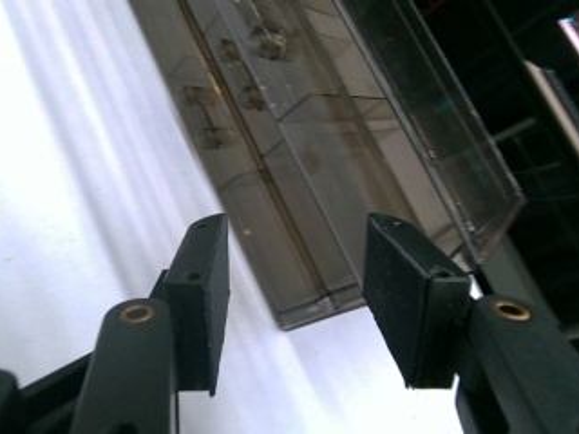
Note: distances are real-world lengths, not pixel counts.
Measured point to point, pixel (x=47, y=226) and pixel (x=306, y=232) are 4.2 inches apart.
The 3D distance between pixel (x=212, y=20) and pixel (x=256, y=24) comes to 1.2 inches.
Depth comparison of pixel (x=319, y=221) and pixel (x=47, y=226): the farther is pixel (x=319, y=221).
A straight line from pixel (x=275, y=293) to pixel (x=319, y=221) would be 1.8 inches long.
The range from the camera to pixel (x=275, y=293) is 7.8 inches.
